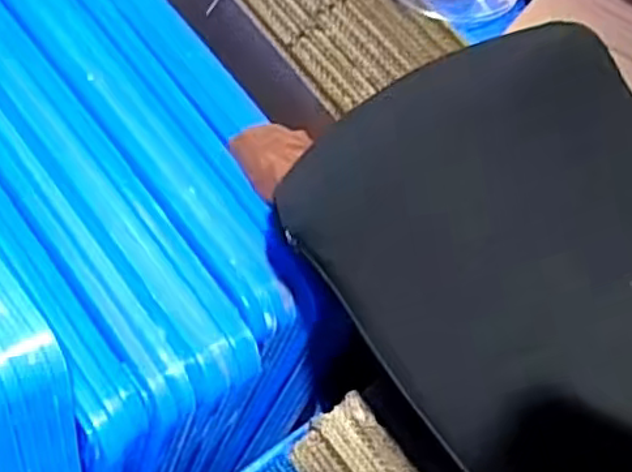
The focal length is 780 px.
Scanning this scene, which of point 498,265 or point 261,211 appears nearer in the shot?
point 498,265

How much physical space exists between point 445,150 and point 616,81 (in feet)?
0.463

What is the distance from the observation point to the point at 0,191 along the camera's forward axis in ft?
2.197

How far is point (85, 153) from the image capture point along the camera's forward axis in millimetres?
699

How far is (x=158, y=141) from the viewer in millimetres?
707

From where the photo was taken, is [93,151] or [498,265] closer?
[498,265]

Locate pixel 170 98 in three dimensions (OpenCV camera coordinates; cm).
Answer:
(-13.1, -12.5, 72.2)

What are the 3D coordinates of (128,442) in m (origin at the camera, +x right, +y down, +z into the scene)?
(-0.148, 0.165, 0.629)

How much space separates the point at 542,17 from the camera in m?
0.673

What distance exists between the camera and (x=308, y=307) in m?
0.654

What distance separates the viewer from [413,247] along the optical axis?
2.064 feet

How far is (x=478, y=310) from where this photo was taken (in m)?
0.602

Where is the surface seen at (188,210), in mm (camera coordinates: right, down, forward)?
(-108, -22, 677)

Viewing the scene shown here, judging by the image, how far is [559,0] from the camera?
0.679 metres

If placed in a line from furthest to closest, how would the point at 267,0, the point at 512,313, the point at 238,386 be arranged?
the point at 267,0
the point at 238,386
the point at 512,313

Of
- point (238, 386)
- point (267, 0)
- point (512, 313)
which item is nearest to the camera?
point (512, 313)

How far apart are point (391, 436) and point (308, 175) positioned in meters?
0.225

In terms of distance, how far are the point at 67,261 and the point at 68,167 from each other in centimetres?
9.2

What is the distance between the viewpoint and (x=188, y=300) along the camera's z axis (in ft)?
2.112

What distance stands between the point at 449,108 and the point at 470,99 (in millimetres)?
19

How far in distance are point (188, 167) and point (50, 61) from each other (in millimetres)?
170

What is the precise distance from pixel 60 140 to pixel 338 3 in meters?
0.279

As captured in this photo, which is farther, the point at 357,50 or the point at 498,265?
the point at 357,50
